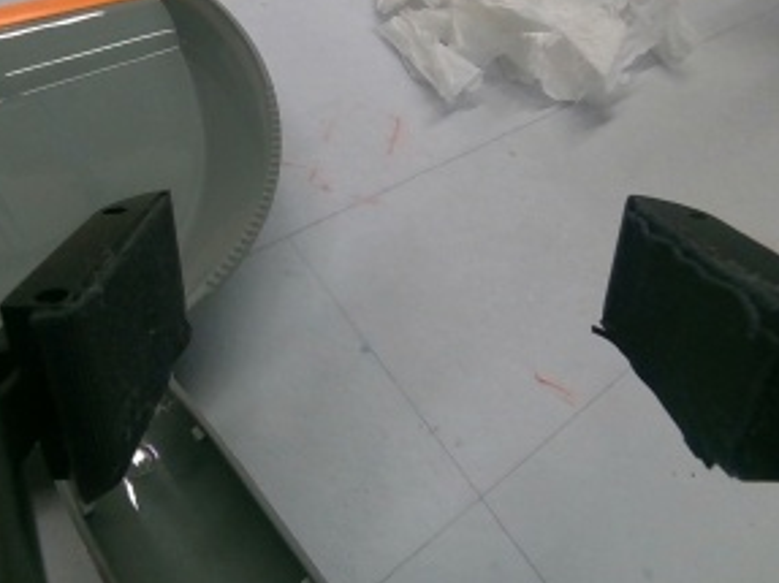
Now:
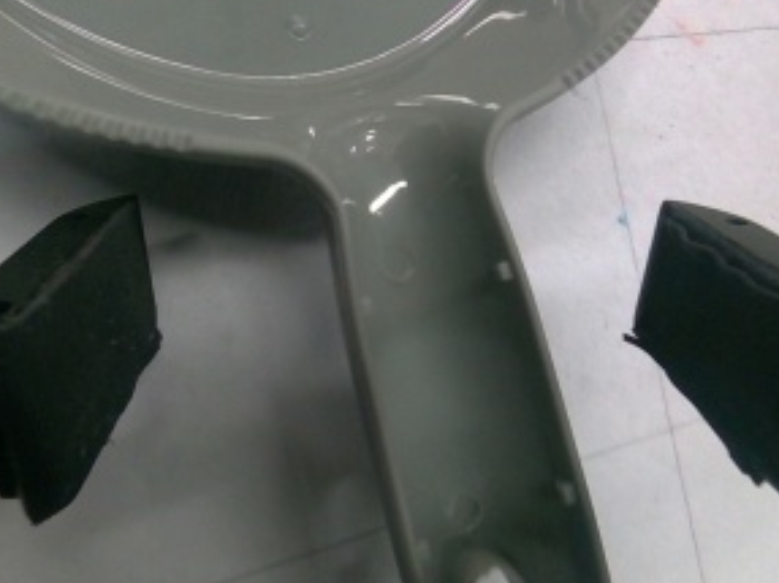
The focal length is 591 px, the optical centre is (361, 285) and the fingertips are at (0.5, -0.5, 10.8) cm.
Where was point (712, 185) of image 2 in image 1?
[430, 294]
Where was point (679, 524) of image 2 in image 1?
[527, 578]
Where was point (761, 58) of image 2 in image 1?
[428, 192]
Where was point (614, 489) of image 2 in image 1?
[450, 573]
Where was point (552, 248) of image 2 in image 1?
[312, 395]
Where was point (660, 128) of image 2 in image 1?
[370, 270]
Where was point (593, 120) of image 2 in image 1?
[311, 287]
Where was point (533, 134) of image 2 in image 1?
[265, 316]
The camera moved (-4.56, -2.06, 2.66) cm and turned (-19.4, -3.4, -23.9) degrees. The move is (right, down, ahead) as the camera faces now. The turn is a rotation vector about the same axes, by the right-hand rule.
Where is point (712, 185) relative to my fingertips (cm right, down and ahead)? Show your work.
Match in image 1: (430, 294)
Lens distortion: small
With the camera's turn undone = (430, 294) rotated by (19.4, 3.4, 23.9) degrees = (502, 129)
Disparity in x = 502 - 712 = -210 px
Pixels from centre = 502 - 361 = 141 px
Depth = (focal length * move right - pixels from centre * move ahead) / disparity = (591 * (-4.56) - 141 * 2.66) / (-210) = (-2694.96 - 375.06) / (-210) = -3070.02 / (-210) = 14.6 cm
Right of the camera = (x - centre x) * depth / focal length = (712 - 361) * 14.6 / 591 = 8.7 cm
Down from the camera = (y - centre y) * depth / focal length = (185 - 285) * 14.6 / 591 = -2.5 cm
Offset = (right, down, depth) - fingertips = (8.7, -2.5, 14.6) - (0.5, -0.5, 10.8) = (8.2, -2.0, 3.8) cm
Would closing now pinch that exact spot? no
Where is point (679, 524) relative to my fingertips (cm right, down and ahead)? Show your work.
Match in image 1: (527, 578)
Lens distortion: small
With the camera's turn undone = (527, 578) rotated by (19.4, 3.4, 23.9) degrees = (462, 407)
Disparity in x = 462 - 679 = -217 px
Pixels from centre = 462 - 361 = 101 px
Depth = (focal length * move right - pixels from centre * move ahead) / disparity = (591 * (-4.56) - 101 * 2.66) / (-217) = (-2694.96 - 268.66) / (-217) = -2963.62 / (-217) = 13.7 cm
Right of the camera = (x - centre x) * depth / focal length = (679 - 361) * 13.7 / 591 = 7.4 cm
Down from the camera = (y - centre y) * depth / focal length = (524 - 285) * 13.7 / 591 = 5.5 cm
Offset = (right, down, depth) - fingertips = (7.4, 5.5, 13.7) - (0.5, -0.5, 10.8) = (6.9, 6.0, 2.9) cm
Would closing now pinch that exact spot? no
